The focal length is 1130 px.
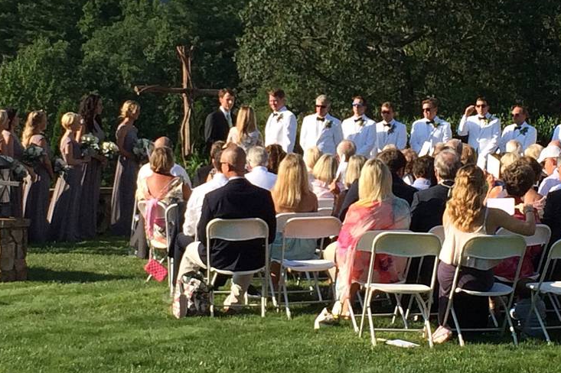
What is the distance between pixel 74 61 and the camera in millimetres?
60763

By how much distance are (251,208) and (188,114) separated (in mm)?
13293

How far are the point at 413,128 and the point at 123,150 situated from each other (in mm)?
4528

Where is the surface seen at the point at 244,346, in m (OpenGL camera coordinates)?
(-0.24, -1.08, -7.61)

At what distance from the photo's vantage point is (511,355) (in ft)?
24.1

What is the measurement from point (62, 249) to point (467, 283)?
7.19 meters

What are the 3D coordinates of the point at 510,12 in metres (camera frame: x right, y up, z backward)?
(8.26, 6.25, -40.51)

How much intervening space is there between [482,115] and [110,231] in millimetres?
5976

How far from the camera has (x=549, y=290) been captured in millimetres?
7888

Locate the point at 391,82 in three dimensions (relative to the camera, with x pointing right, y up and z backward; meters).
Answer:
(3.97, 3.74, -40.44)

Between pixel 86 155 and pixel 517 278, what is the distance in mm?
8030

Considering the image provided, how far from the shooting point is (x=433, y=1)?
129 ft

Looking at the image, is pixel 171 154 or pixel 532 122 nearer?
pixel 171 154

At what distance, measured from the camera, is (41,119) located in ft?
47.2

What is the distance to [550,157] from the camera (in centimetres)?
1247

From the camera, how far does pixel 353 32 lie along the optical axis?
38.7 metres

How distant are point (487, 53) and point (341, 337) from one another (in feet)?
115

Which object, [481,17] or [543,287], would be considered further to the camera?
[481,17]

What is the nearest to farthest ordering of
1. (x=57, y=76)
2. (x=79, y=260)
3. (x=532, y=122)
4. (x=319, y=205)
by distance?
(x=319, y=205)
(x=79, y=260)
(x=532, y=122)
(x=57, y=76)

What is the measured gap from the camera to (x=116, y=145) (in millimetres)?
14910

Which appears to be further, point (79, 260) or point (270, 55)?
point (270, 55)

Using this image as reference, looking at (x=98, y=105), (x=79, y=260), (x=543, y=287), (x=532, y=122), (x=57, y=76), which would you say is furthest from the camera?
(x=57, y=76)

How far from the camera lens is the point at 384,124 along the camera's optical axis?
1675cm
